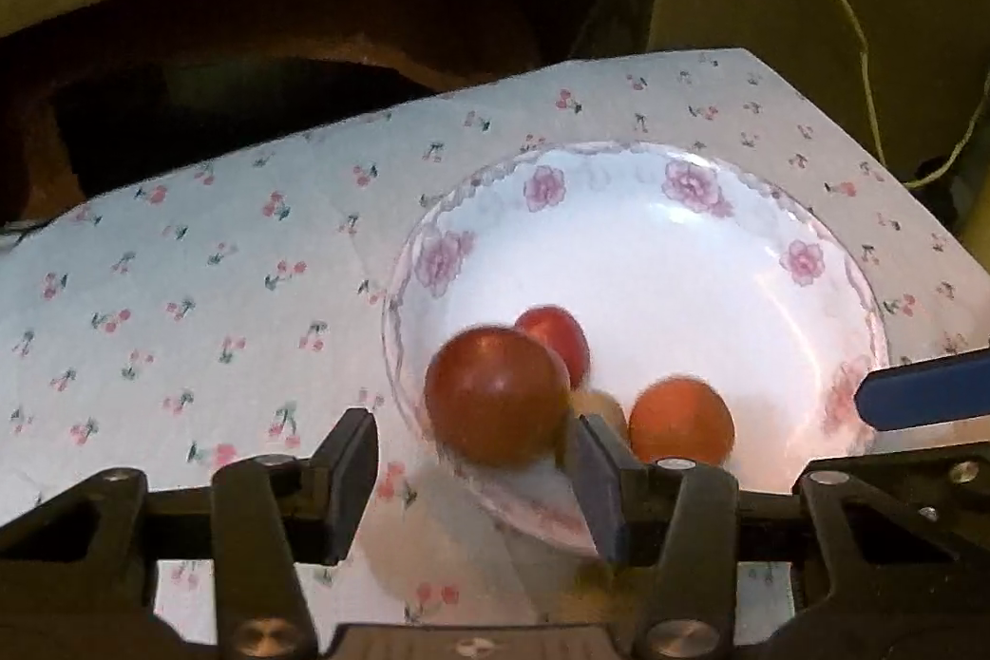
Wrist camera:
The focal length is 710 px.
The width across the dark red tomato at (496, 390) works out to 43 millimetres.
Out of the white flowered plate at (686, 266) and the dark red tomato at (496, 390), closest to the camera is the dark red tomato.
